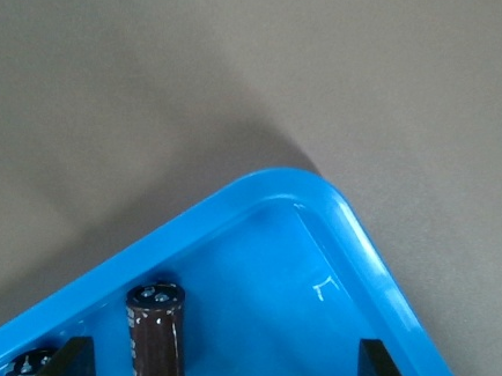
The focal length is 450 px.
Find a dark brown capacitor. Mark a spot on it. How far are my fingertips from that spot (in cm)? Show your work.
Where the fingertips would meet: pixel (226, 363), depth ≈ 16.4 cm
Dark brown capacitor: pixel (154, 304), depth ≈ 21.3 cm
Ahead = object depth - fingertip depth = 21.3 - 16.4 = 4.9 cm
Right of the fingertips ≈ -3.7 cm
Down from the fingertips ≈ -0.9 cm
Distance = √(ahead² + right² + down²) = √(4.9² + (-3.7)² + (-0.9)²) = 6.2 cm
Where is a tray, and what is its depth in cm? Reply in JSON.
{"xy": [278, 266], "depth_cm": 23.6}
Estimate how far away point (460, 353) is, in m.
0.252
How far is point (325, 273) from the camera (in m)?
0.237
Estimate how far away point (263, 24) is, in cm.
20.8
